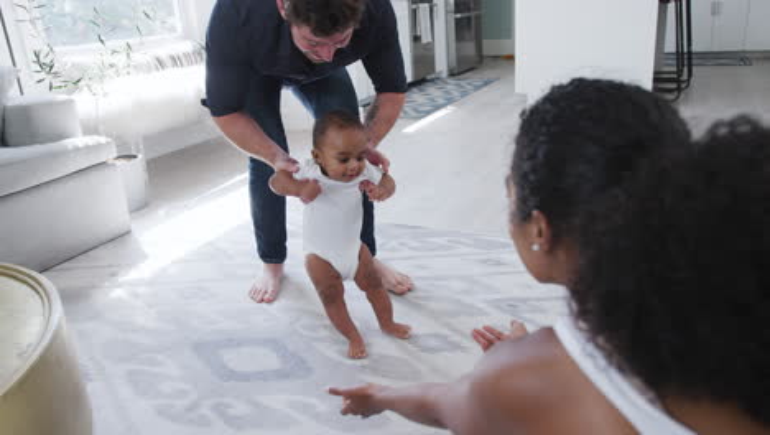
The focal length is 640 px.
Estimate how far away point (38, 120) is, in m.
2.11
